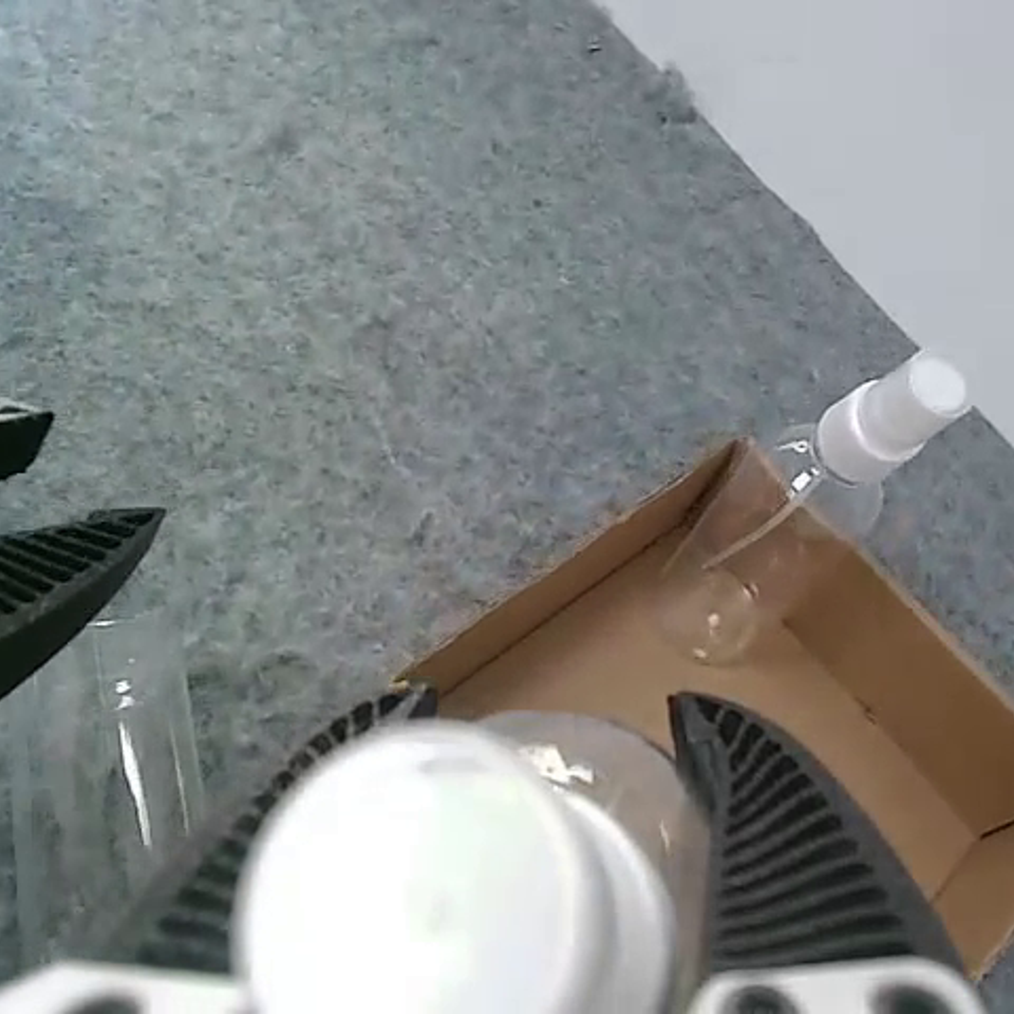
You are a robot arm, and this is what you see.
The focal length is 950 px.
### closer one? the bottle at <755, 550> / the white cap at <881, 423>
white cap

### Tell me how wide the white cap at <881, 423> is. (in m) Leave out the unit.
0.021

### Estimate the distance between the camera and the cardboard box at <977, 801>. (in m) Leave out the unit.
0.331

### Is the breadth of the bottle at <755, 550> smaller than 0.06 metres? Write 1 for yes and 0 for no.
1

